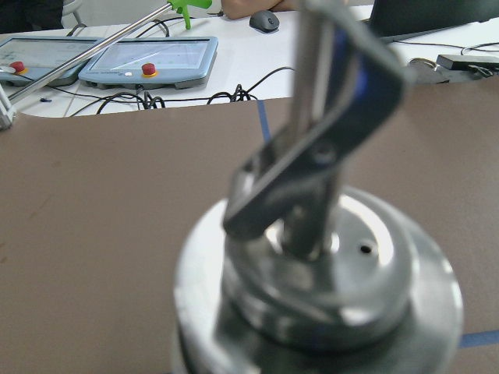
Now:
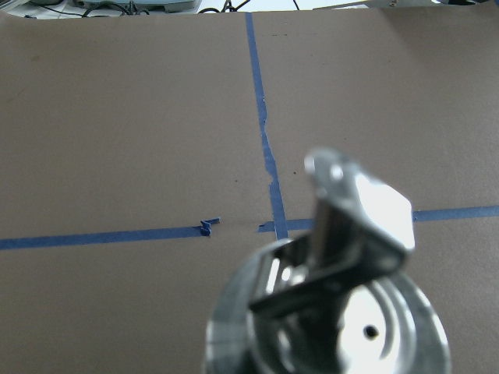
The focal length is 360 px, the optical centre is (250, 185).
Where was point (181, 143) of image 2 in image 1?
hidden
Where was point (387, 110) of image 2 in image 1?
[410, 210]
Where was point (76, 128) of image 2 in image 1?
[101, 246]
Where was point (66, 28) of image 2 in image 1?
[85, 127]
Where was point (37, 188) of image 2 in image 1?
[66, 323]
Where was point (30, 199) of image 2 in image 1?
[59, 336]
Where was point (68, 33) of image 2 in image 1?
[87, 132]
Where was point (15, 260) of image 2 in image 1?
out of view
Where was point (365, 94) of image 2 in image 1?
[385, 192]
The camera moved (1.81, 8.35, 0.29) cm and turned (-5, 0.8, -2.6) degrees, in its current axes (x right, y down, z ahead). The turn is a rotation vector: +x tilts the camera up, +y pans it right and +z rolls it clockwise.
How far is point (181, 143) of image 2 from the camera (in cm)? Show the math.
Match in image 1: hidden, so can't triangulate
Depth ≈ 36.2 cm
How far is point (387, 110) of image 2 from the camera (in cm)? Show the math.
Match in image 1: (410, 210)
Lens distortion: small
Without the rotation = (410, 210) rotated by (5, -0.8, 2.6) degrees = (403, 186)
Shift in y = 186 - 110 = 76 px
Pixels from centre = 186 - 185 = 1 px
Depth = (focal length × move down - pixels from centre × move ahead) / shift = (360 × 8.35 - 1 × 0.29) / 76 = (3006 - 0.29) / 76 = 3005.71 / 76 = 39.5 cm
